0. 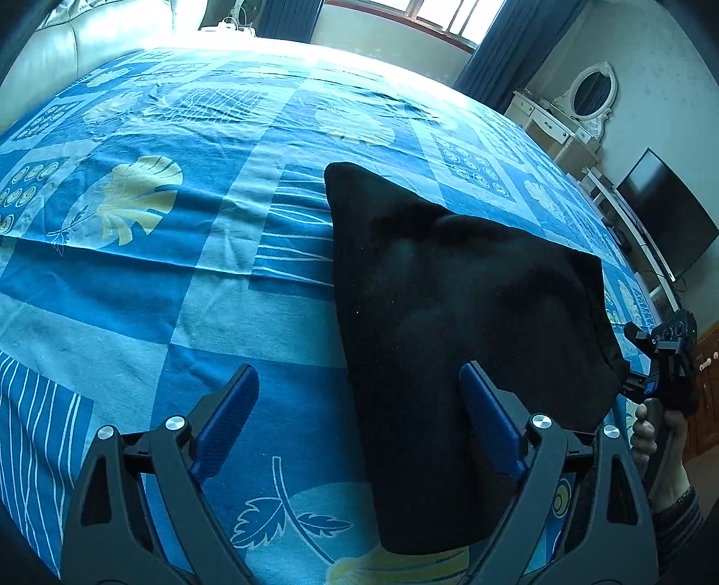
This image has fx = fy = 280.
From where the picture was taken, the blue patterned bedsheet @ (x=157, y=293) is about 14.0 cm away.
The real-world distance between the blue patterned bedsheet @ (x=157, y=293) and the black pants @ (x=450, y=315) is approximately 17.7 cm.
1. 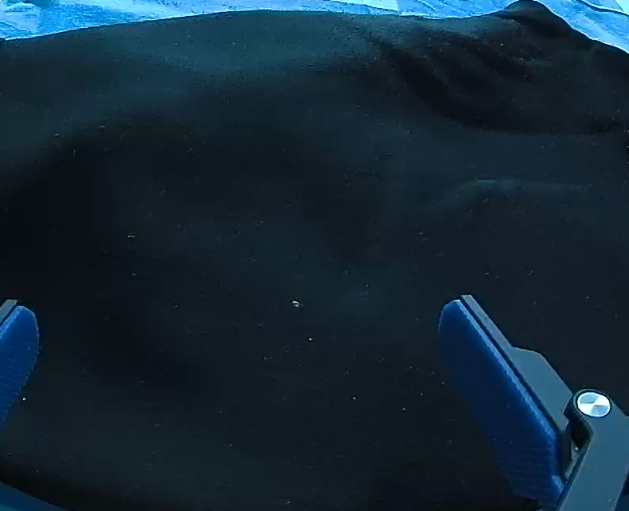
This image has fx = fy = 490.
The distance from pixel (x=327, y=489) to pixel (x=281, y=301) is 5.6 cm.
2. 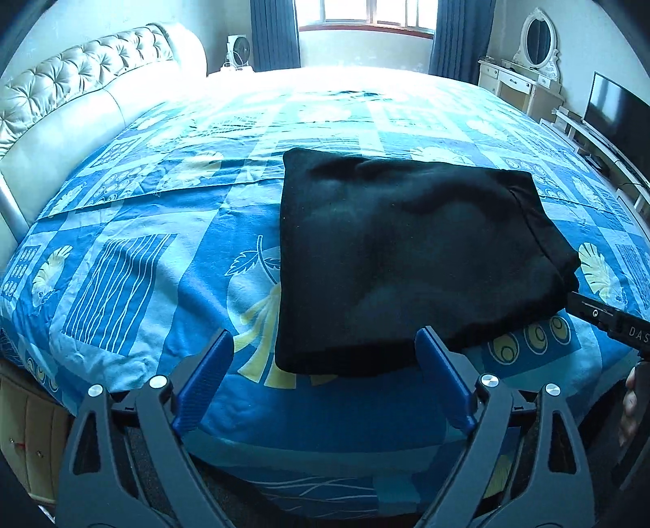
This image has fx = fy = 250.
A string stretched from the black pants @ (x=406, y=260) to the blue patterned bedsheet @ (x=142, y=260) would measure 27.2 cm.
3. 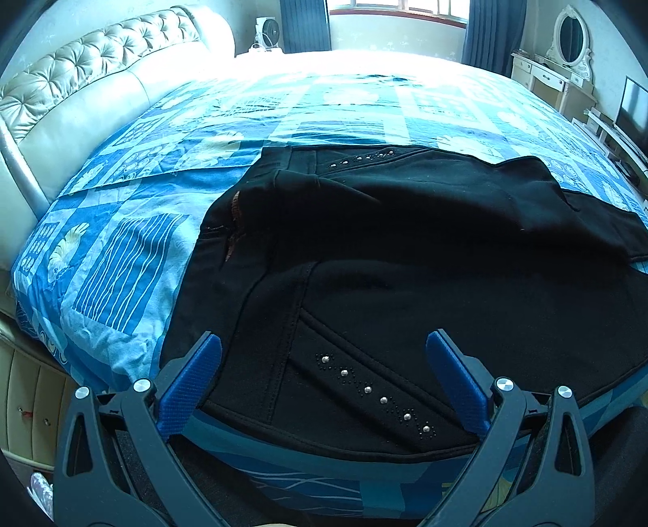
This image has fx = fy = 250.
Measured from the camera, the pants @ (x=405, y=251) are 19.3 cm away.
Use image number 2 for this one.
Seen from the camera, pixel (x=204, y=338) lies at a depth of 17.7 cm.
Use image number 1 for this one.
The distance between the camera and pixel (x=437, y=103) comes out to 18.6 cm.
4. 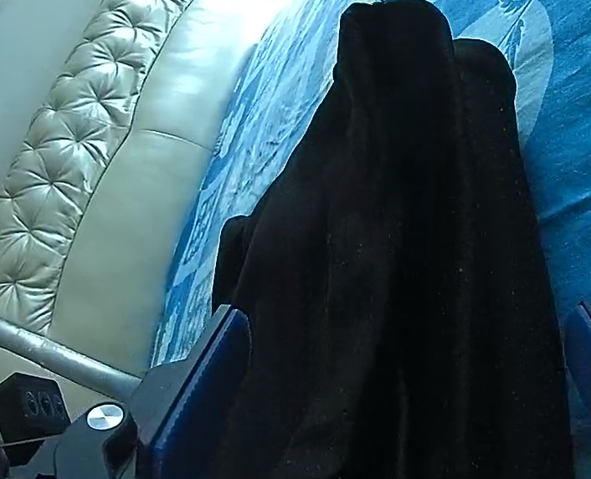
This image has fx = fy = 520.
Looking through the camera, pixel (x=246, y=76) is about 132.0 cm away.
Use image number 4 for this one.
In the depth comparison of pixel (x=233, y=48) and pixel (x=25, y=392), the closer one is pixel (x=25, y=392).
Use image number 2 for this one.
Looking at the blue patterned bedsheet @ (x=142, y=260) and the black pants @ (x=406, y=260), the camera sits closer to the black pants.
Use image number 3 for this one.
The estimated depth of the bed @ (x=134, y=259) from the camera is 22.8 cm.
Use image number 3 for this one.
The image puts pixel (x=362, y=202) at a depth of 20.0 cm.
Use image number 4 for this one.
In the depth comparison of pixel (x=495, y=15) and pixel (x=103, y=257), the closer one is pixel (x=495, y=15).
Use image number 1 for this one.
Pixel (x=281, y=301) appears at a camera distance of 14.0 cm.
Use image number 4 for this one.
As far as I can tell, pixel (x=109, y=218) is 120.9 cm from the camera.
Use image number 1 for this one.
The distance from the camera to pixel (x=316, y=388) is 13.4 cm.
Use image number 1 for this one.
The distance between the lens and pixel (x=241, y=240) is 14.2 cm.
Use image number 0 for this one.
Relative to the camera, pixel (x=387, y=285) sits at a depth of 15.7 cm.
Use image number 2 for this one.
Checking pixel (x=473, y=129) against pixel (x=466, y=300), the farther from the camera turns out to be pixel (x=473, y=129).
